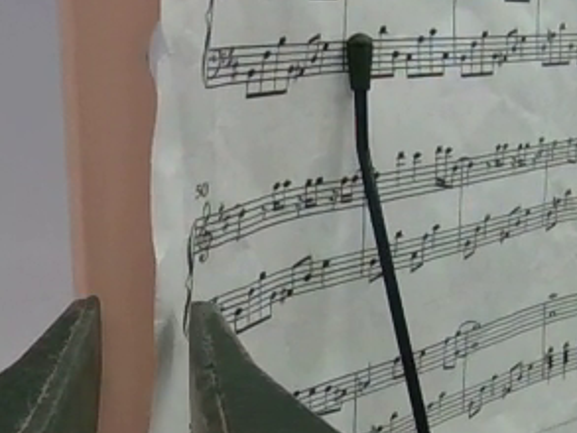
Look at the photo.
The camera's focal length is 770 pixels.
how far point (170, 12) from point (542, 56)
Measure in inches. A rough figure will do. 5 in.
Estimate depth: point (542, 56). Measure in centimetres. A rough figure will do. 24 cm.
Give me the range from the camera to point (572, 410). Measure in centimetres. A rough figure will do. 28 cm.
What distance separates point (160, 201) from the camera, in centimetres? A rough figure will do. 14 cm.
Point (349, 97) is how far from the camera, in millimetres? 187 mm.
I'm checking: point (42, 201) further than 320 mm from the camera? Yes.
